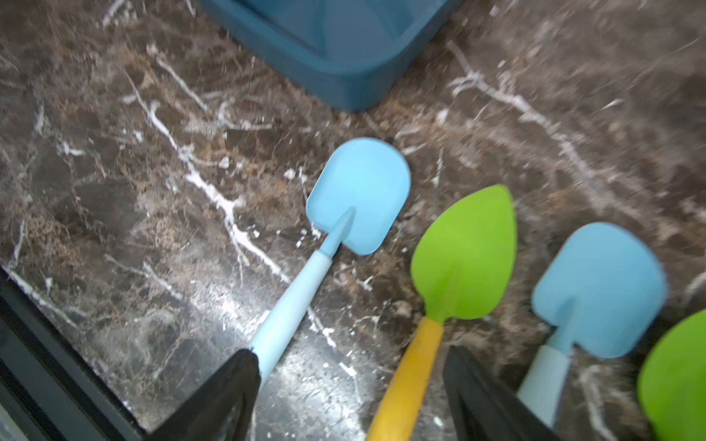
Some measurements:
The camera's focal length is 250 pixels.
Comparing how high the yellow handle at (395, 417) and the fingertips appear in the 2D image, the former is lower.
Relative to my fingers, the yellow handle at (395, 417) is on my right.
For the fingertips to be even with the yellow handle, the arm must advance 2.7 centimeters.
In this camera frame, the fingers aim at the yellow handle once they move down.
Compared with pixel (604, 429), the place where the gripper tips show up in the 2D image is higher.
